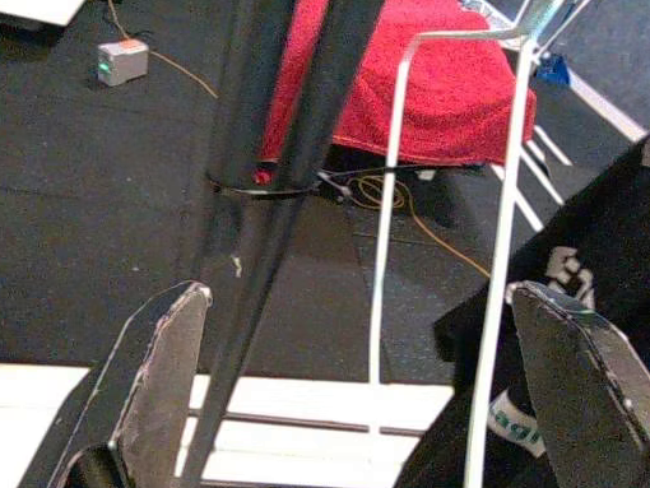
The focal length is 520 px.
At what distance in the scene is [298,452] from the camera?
86.1cm

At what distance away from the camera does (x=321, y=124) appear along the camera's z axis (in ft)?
0.57

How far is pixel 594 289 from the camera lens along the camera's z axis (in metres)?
0.42

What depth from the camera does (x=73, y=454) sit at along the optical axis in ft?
0.21

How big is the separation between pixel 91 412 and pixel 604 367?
0.07 meters

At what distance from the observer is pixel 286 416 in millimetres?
901

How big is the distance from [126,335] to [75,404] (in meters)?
0.01

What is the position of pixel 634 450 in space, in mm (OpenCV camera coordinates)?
(41, 27, 69)

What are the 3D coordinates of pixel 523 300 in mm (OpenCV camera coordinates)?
(41, 12, 108)

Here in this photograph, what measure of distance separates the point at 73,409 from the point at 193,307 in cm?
3.2

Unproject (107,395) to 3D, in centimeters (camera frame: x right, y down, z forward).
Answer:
(-3.0, 2.1, 7.1)

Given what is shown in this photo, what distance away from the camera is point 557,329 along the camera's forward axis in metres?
0.09

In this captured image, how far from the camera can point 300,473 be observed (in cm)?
84.0

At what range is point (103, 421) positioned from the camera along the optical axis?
0.222ft

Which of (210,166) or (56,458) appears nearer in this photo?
(56,458)

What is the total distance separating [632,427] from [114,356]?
0.243ft

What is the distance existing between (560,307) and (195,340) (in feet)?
0.23

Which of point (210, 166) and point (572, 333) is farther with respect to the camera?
point (210, 166)

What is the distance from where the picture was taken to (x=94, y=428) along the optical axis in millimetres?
67

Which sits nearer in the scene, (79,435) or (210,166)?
(79,435)
